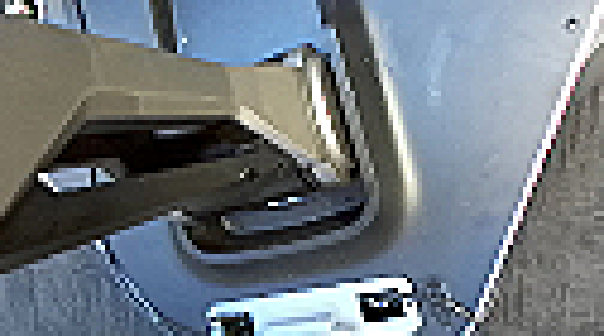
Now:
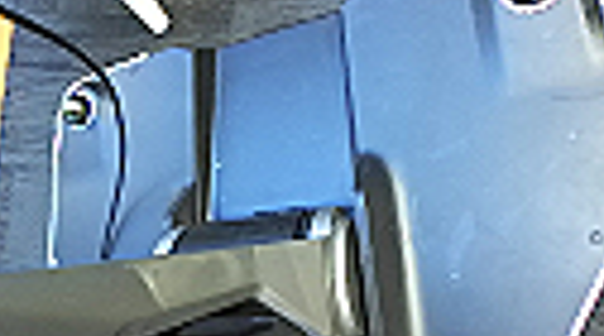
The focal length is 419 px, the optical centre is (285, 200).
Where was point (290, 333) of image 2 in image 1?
[275, 156]
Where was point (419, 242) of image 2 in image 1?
[396, 69]
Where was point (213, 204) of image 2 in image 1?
hidden
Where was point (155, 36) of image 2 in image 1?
out of view
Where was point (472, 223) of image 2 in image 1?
[446, 37]
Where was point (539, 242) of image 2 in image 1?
[514, 42]
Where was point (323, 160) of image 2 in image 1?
[290, 11]
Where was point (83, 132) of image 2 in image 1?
hidden
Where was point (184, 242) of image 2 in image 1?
hidden
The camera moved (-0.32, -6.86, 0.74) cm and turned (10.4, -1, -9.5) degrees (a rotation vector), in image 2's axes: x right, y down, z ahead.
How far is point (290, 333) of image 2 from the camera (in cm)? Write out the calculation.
Same point in image 1: (275, 156)
Lens distortion: small
Corrected for the turn = (275, 156) rotated by (-10.4, 1, 9.5) degrees = (283, 231)
Parallax in y = 231 - 333 = -102 px
Pixels from centre = 231 - 200 = 31 px
Depth = (focal length * move down - pixels from centre * move ahead) / parallax = (419 * (-6.86) - 31 * 0.74) / (-102) = (-2874.34 - 22.94) / (-102) = -2897.28 / (-102) = 28.4 cm
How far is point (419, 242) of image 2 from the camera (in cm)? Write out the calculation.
Same point in image 1: (396, 69)
Lens distortion: small
Corrected for the turn = (396, 69) rotated by (-10.4, 1, 9.5) degrees = (413, 168)
Parallax in y = 168 - 242 = -74 px
Pixels from centre = 168 - 200 = -32 px
Depth = (focal length * move down - pixels from centre * move ahead) / parallax = (419 * (-6.86) - (-32) * 0.74) / (-74) = (-2874.34 - (-23.68)) / (-74) = -2850.66 / (-74) = 38.5 cm
